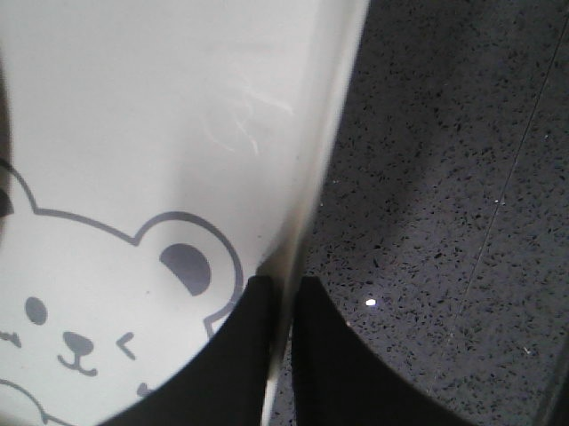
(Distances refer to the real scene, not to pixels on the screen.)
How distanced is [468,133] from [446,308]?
97 mm

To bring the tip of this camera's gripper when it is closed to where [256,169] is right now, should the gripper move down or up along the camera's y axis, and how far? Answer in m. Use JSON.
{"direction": "up", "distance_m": 0.038}

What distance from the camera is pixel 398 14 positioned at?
0.24 m

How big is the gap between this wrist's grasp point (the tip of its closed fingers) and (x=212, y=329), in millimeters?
28

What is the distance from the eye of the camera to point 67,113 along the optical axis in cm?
13.2

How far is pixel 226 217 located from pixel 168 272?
0.03 meters

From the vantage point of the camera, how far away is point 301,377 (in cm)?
8.9

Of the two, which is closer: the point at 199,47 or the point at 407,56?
the point at 199,47

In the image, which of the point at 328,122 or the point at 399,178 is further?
the point at 399,178

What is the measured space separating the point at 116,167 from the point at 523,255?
0.685 feet

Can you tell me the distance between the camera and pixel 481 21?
0.24m

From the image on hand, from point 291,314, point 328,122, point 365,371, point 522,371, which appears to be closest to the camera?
point 365,371

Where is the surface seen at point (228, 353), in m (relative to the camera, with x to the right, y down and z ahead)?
(-0.010, 0.028, 0.077)

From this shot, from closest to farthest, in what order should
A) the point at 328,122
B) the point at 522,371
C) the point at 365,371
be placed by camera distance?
the point at 365,371
the point at 328,122
the point at 522,371

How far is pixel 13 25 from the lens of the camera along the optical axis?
12.6cm

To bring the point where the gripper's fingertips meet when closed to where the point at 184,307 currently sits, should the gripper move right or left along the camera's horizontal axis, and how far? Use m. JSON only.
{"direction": "left", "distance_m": 0.031}

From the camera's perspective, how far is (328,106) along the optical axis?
12.9cm

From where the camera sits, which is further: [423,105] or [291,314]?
[423,105]

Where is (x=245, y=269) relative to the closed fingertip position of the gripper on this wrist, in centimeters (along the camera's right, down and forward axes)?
(-1.1, -0.9, 0.8)

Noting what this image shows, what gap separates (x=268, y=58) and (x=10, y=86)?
0.266 ft

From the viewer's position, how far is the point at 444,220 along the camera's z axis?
9.53 inches

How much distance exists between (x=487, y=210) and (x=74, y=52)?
21.0 centimetres

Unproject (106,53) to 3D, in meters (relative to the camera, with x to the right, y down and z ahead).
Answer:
(-0.049, -0.039, 0.121)

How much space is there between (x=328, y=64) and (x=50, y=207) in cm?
9.7

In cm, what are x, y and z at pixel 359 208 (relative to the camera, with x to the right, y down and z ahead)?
(4.3, 0.6, 24.8)

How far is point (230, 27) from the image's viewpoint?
0.11m

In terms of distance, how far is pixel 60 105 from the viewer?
5.21 inches
